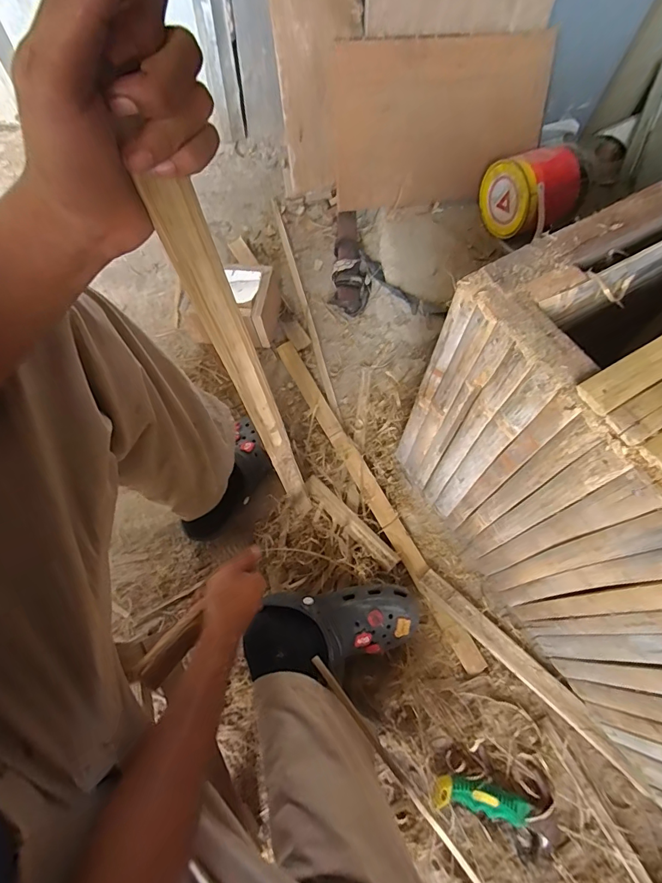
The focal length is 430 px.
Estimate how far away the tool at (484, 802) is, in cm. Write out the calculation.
Opposite edges: (433, 790), (536, 815)
Real size across the line of sight ≈ 14.1 cm
Apparent size = √((536 − 433)² + (815 − 790)²) = 106 px
Distance from the camera = focal length × real size / apparent size = 430 × 14.1 / 106 = 57.2 cm
